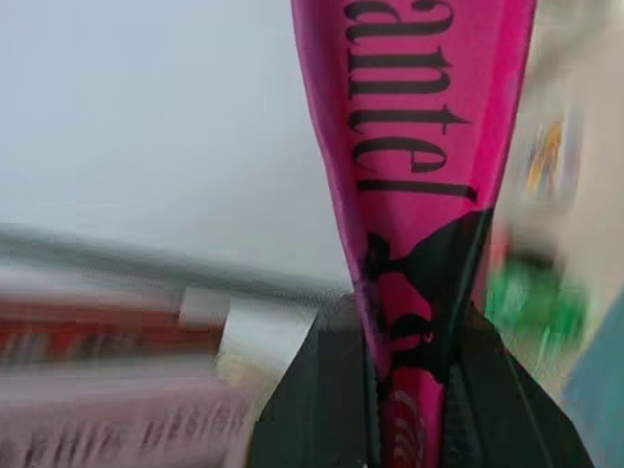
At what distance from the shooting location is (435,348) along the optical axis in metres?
0.07

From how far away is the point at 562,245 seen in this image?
47.8cm

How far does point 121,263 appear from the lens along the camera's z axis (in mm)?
756

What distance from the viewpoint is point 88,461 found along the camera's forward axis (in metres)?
0.20

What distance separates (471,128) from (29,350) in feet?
0.64

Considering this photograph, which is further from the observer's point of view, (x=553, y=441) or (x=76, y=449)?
(x=76, y=449)

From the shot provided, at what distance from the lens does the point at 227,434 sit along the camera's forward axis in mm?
257

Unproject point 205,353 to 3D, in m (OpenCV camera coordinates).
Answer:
(-0.053, 0.060, 0.271)

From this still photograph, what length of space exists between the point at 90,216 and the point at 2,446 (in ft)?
2.04

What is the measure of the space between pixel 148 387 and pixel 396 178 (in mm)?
180

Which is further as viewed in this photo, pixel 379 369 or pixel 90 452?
pixel 90 452

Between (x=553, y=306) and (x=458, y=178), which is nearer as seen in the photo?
(x=458, y=178)

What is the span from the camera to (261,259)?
31.20 inches

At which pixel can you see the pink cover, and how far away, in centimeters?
(423,103), 7.2 centimeters

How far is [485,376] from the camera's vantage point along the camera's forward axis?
65 millimetres

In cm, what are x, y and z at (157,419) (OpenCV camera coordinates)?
(-6.4, 7.7, 22.3)

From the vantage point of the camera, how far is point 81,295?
23.9 centimetres
